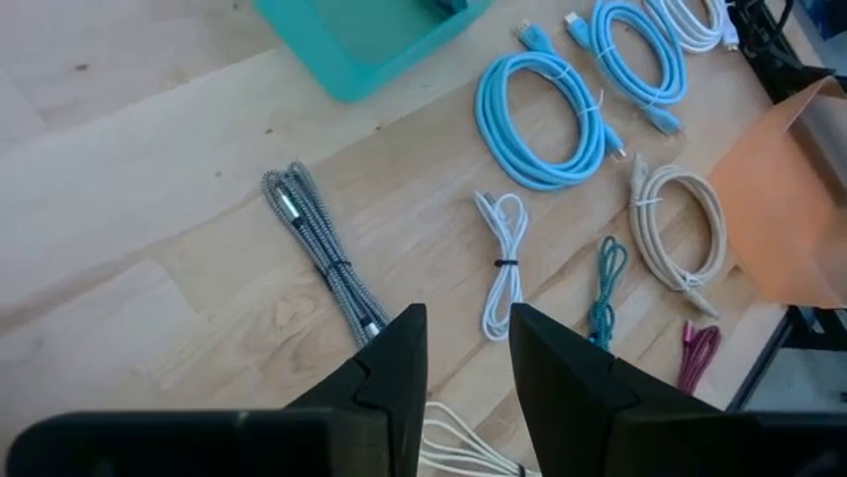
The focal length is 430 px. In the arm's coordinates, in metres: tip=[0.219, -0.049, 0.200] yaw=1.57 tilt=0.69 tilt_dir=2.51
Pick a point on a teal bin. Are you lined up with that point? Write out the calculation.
Teal bin: at (357, 40)
Going straight down, the gripper lands at: (309, 322)
Gap right in the image ≈ 0.030 m
Gap up in the image ≈ 0.231 m
Image right, in the arm's axes = (cos(yaw), sin(yaw)) = (cos(1.57), sin(1.57)) = (0.001, 1.000)
Image up, in the arm's axes = (-sin(yaw), cos(yaw)) = (-1.000, 0.001)
Move = gap right × image right + gap up × image up = 0.030 × (0.001, 1.000) + 0.231 × (-1.000, 0.001) = (-0.231, 0.030) m
Target = tip + move = (0.219, -0.049) + (-0.231, 0.030) = (-0.012, -0.019) m
Length of the move = √((-0.231)² + 0.030²) = 0.233 m
Lined up (within 0.02 m)? 0.233 ≥ 0.02, so no
